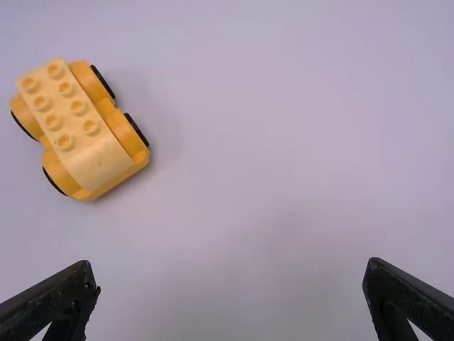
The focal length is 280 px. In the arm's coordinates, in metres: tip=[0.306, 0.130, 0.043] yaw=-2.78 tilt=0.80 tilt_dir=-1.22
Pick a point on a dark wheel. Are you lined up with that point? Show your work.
Dark wheel: at (93, 67)
Where the gripper would land if lowered straight down: (228, 275)
Error right in the picture ≈ -0.089 m
Error up in the picture ≈ 0.131 m
Picture right, in the arm's axes = (cos(yaw), sin(yaw)) = (cos(-2.78), sin(-2.78)) = (-0.935, -0.354)
Picture up, in the arm's axes = (-sin(yaw), cos(yaw)) = (0.354, -0.935)
Move = error right · picture right + error up · picture up = -0.089 · (-0.935, -0.354) + 0.131 · (0.354, -0.935) = (0.130, -0.091) m
Goal = tip + move = (0.306, 0.130) + (0.130, -0.091) = (0.436, 0.039) m
Length of the move = √(0.130² + (-0.091)²) = 0.159 m
Lined up (within 0.02 m)? 0.159 ≥ 0.02, so no
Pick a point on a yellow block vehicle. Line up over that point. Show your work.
Yellow block vehicle: at (64, 106)
Where the gripper would land if lowered straight down: (228, 275)
Error right in the picture ≈ -0.095 m
Error up in the picture ≈ 0.093 m
Picture right, in the arm's axes = (cos(yaw), sin(yaw)) = (cos(-2.78), sin(-2.78)) = (-0.935, -0.354)
Picture up, in the arm's axes = (-sin(yaw), cos(yaw)) = (0.354, -0.935)
Move = error right · picture right + error up · picture up = -0.095 · (-0.935, -0.354) + 0.093 · (0.354, -0.935) = (0.122, -0.053) m
Goal = tip + move = (0.306, 0.130) + (0.122, -0.053) = (0.428, 0.077) m
Length of the move = √(0.122² + (-0.053)²) = 0.133 m
Lined up already (within 0.02 m)? 0.133 ≥ 0.02, so no
